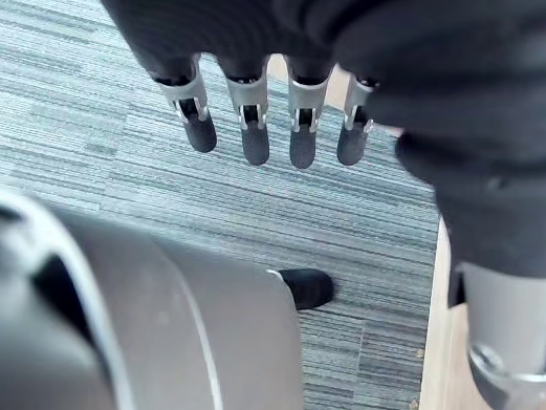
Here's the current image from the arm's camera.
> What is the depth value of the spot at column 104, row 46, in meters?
0.588 meters.
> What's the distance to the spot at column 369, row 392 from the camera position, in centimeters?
51.4 centimeters.
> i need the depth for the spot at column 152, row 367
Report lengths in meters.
0.070 meters.
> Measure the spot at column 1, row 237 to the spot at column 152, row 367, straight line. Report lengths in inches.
1.6 inches.
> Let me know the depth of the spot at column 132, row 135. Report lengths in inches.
22.3 inches.
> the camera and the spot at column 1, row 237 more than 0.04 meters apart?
Yes.
